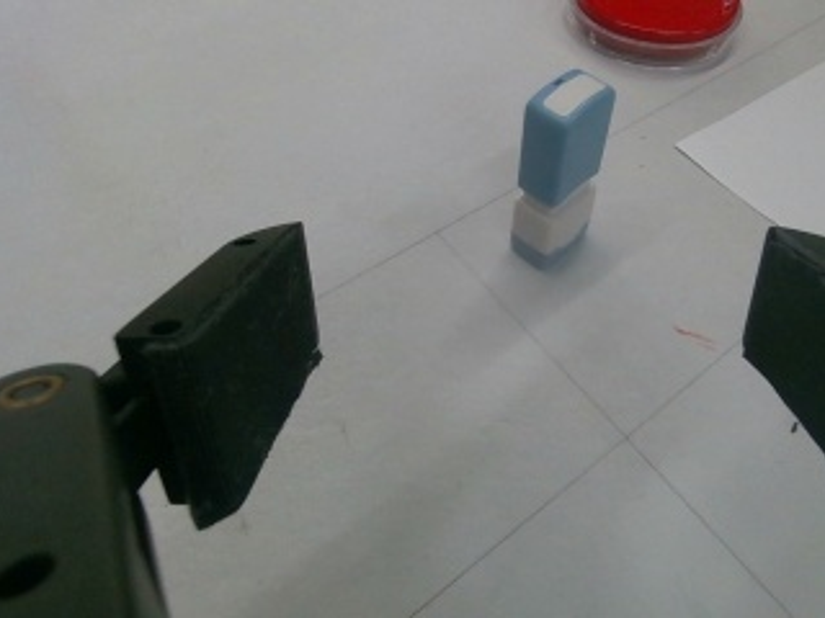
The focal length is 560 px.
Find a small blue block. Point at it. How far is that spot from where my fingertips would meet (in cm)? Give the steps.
Where the fingertips would meet: at (519, 284), depth ≈ 10.8 cm
Small blue block: at (568, 109), depth ≈ 13.8 cm
Forward = object depth − fingertip depth = 13.8 − 10.8 = 3.0 cm
Right of the fingertips ≈ 1.3 cm
Down from the fingertips ≈ -4.5 cm
Distance = √(forward² + right² + down²) = √(3.0² + 1.3² + (-4.5)²) = 5.6 cm
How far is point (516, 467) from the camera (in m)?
0.151
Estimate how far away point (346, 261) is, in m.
0.185
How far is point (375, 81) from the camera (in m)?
0.234
